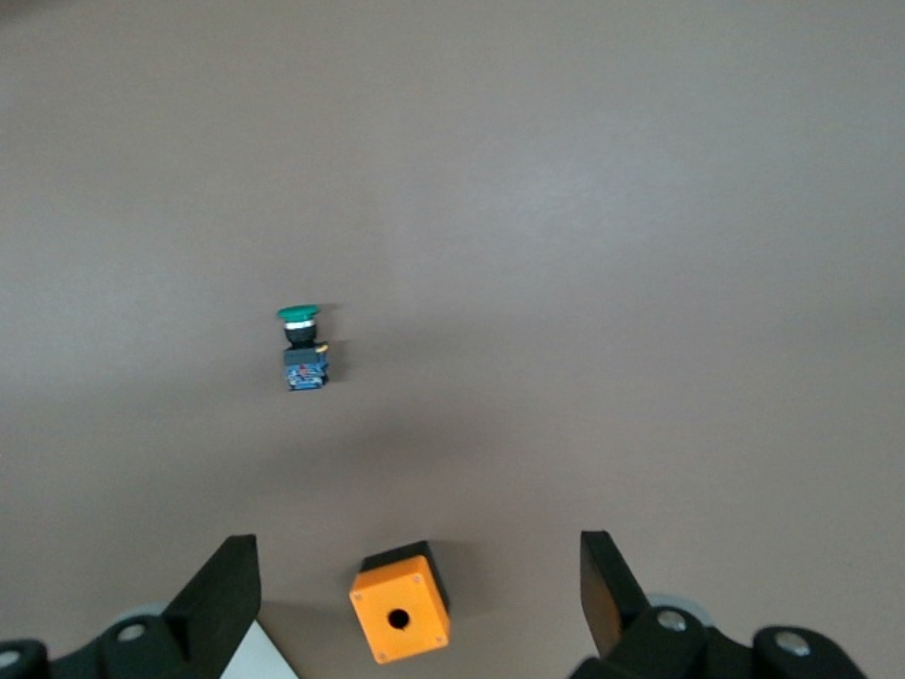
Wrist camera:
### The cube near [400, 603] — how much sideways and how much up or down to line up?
The horizontal and vertical correction to target the cube near [400, 603] is 3.8 cm left and 22.6 cm down.

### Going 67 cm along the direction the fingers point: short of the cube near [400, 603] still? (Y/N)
N

